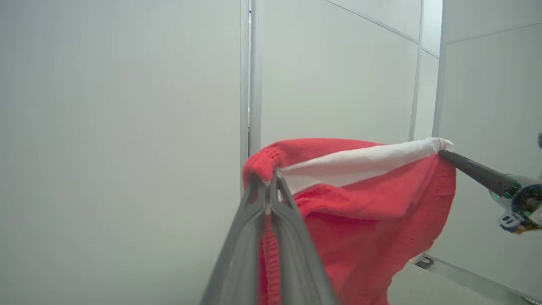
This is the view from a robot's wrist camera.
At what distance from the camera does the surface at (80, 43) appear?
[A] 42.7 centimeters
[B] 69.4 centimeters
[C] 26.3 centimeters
A
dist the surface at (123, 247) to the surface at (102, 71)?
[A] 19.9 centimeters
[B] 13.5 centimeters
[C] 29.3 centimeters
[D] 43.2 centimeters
D
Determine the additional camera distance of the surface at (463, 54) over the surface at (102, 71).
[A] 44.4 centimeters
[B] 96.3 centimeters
A
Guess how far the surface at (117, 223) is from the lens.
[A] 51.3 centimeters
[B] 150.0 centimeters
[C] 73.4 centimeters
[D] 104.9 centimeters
A
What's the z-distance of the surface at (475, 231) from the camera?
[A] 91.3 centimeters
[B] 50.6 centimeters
A
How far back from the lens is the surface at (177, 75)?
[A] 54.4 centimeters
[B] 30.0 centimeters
A
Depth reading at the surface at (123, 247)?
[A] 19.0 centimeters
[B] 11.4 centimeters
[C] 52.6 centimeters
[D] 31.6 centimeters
C
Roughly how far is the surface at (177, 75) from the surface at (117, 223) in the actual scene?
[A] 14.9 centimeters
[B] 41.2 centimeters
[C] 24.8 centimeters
B
